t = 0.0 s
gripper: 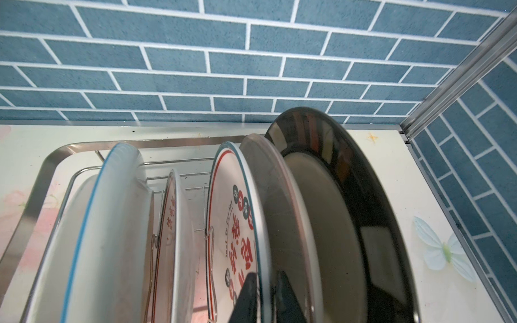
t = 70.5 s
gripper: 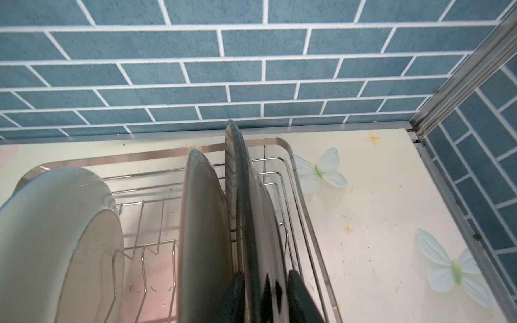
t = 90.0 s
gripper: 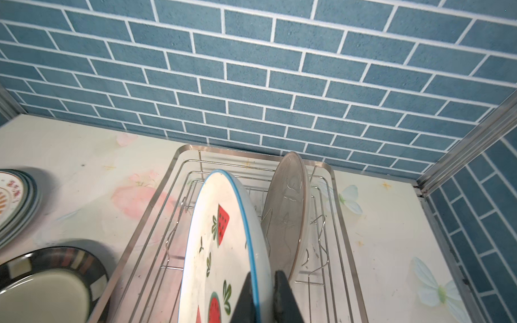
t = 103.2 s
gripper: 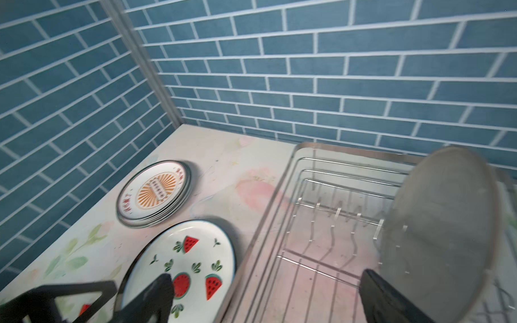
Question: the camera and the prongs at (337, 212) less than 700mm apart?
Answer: yep

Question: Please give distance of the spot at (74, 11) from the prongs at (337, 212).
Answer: around 787mm

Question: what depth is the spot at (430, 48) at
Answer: around 318mm

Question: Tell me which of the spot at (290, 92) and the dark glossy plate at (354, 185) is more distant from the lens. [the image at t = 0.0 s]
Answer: the spot at (290, 92)

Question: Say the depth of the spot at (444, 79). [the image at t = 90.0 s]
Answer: around 367mm

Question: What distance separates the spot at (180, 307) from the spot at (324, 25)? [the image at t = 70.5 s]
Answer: around 329mm

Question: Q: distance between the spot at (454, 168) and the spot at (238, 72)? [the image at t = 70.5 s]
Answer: around 459mm

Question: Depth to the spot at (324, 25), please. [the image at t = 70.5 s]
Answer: around 273mm

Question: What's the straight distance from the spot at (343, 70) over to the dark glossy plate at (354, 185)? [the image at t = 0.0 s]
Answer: around 330mm

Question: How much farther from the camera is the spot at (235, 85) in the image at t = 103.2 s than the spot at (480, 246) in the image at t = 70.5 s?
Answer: 241mm

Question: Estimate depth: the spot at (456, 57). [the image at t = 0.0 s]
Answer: around 362mm

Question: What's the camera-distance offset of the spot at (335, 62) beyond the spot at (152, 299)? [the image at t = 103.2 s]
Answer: around 324mm

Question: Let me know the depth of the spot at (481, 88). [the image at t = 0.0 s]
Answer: around 365mm

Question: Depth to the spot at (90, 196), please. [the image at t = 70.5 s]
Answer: around 162mm

